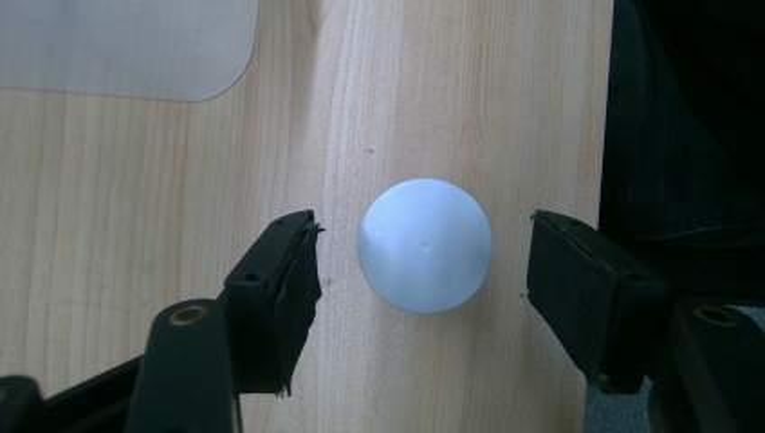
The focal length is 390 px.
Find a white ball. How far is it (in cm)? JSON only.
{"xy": [426, 244], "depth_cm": 11.5}
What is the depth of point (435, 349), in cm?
16.8
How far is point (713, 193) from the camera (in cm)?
26.9
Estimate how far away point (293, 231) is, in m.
0.089
